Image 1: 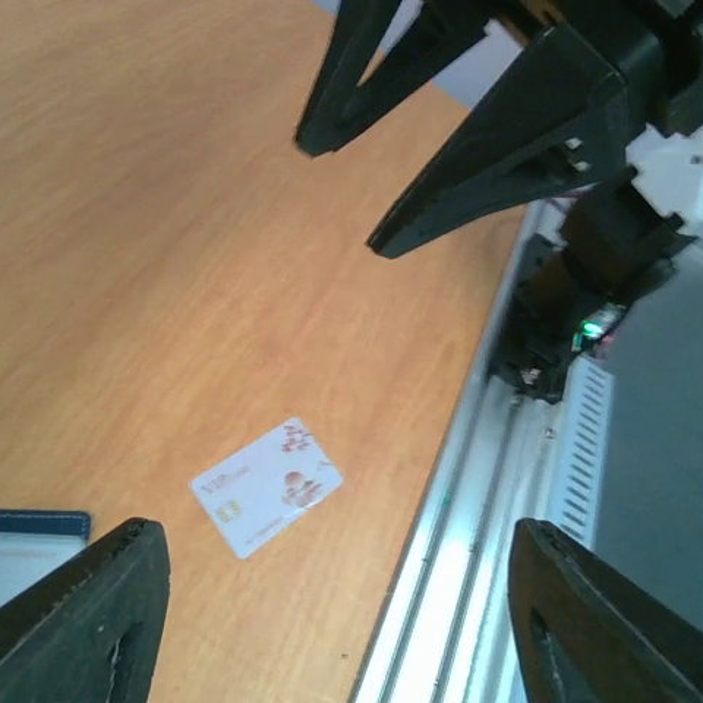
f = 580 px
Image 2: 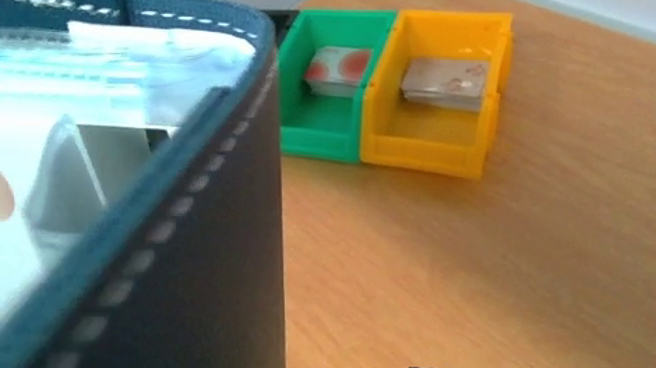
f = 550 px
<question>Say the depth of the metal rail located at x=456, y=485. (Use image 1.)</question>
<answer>39.8 centimeters</answer>
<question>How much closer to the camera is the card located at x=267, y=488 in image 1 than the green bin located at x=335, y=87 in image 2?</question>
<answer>29.9 centimeters</answer>
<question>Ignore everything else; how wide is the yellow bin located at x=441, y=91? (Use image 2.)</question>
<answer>12.3 centimeters</answer>
